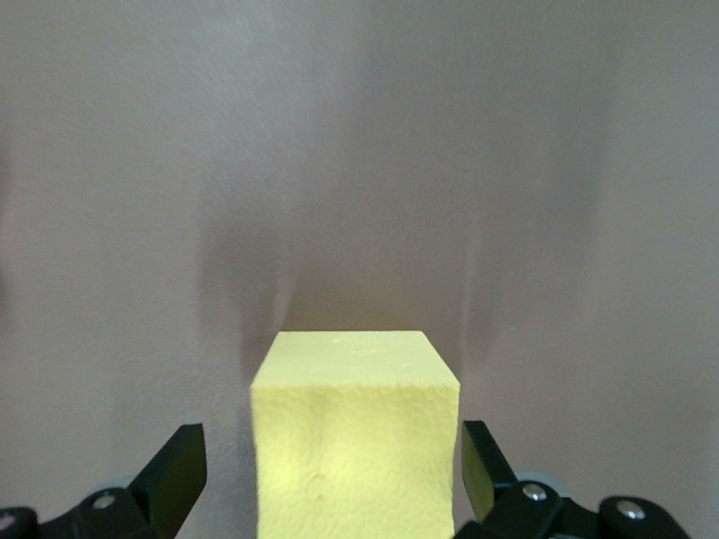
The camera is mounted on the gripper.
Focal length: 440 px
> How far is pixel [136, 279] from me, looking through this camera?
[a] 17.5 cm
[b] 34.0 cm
a
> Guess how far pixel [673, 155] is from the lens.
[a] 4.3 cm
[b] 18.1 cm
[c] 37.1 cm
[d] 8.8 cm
b
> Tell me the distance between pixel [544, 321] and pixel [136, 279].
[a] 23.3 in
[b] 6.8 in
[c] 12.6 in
b
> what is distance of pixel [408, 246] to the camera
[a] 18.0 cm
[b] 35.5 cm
a
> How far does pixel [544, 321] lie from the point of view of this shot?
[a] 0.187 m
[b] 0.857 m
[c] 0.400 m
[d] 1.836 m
a
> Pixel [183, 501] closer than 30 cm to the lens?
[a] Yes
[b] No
a
